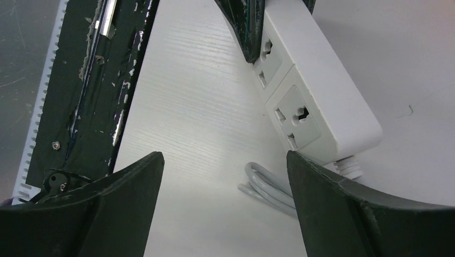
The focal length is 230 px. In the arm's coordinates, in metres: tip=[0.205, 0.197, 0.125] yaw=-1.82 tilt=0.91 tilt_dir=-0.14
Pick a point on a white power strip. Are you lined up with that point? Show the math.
White power strip: at (324, 120)
Spot straight below the gripper: (238, 145)
Gap right in the picture ≈ 0.056 m
Gap up in the picture ≈ 0.020 m
Picture right, in the arm's axes = (cos(yaw), sin(yaw)) = (cos(-1.82), sin(-1.82)) = (-0.247, -0.969)
Picture up, in the arm's axes = (-sin(yaw), cos(yaw)) = (0.969, -0.247)
Move = gap right × picture right + gap up × picture up = 0.056 × (-0.247, -0.969) + 0.020 × (0.969, -0.247) = (0.006, -0.059) m
Target = tip + move = (0.205, 0.197) + (0.006, -0.059) = (0.211, 0.138) m
Length of the move = √(0.006² + (-0.059)²) = 0.059 m
Lined up (within 0.02 m)? 0.059 ≥ 0.02, so no
